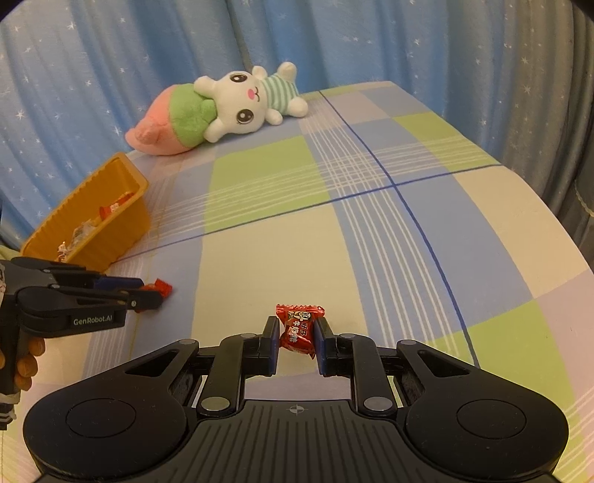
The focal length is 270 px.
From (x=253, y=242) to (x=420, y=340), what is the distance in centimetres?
18.2

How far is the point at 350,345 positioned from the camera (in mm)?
94

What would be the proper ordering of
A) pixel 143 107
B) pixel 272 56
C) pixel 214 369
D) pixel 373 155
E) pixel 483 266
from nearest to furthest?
pixel 214 369 → pixel 483 266 → pixel 373 155 → pixel 272 56 → pixel 143 107

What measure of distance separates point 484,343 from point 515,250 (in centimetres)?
10.3

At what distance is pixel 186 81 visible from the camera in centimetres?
62.2

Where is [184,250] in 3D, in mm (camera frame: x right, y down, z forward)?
(-128, -7, 297)

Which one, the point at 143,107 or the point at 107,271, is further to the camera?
the point at 143,107

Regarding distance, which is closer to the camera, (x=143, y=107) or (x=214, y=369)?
(x=214, y=369)

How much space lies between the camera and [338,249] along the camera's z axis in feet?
0.821

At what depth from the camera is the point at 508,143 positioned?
78.9cm

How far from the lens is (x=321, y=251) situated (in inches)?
9.96

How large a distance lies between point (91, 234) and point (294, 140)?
314mm

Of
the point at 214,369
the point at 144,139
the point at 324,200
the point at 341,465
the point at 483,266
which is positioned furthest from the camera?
the point at 144,139

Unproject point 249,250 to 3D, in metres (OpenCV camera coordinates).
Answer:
(-0.047, -0.006, 0.274)

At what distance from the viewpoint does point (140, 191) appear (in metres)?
0.280

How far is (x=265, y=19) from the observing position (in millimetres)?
465

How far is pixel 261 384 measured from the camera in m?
0.186

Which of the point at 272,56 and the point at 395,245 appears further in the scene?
the point at 272,56

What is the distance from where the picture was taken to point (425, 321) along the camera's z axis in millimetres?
187

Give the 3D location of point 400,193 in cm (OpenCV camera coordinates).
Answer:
(11.0, -6.8, 27.9)

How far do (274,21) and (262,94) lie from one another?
11.59 inches

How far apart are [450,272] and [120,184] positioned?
0.501m

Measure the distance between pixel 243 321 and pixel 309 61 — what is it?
650 millimetres
